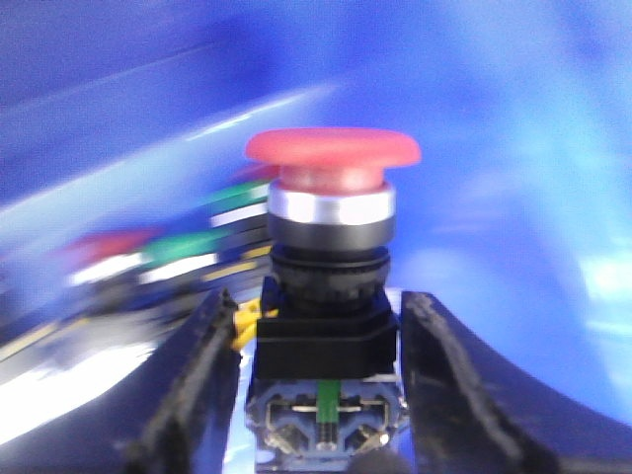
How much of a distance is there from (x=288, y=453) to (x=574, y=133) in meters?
0.18

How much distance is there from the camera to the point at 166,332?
238 millimetres

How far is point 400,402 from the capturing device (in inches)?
4.10

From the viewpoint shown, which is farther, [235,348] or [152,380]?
[235,348]

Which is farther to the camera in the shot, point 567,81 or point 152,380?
point 567,81

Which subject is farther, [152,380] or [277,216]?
[277,216]

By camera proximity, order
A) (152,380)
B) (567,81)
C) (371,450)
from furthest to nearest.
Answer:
(567,81), (371,450), (152,380)

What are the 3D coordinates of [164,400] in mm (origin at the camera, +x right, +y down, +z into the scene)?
(-23, 27, 72)

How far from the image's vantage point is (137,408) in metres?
0.07

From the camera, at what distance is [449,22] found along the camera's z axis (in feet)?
0.74

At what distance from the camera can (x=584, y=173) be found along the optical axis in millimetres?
213

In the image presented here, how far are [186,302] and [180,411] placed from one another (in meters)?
0.17

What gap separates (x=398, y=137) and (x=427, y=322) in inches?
1.50

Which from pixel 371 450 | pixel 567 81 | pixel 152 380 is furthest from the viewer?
pixel 567 81

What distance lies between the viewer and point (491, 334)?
25.3cm

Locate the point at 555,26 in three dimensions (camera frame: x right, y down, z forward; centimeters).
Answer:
(10.1, -8.0, 20.7)

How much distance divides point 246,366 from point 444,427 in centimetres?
6.1

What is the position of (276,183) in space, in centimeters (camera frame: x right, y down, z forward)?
(-0.9, -0.7, 10.5)

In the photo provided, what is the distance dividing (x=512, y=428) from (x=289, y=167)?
61mm

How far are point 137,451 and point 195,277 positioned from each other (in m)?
0.19

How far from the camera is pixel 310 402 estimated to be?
10.2 centimetres

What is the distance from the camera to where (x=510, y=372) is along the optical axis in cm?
7.9

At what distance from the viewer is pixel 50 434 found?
64 millimetres
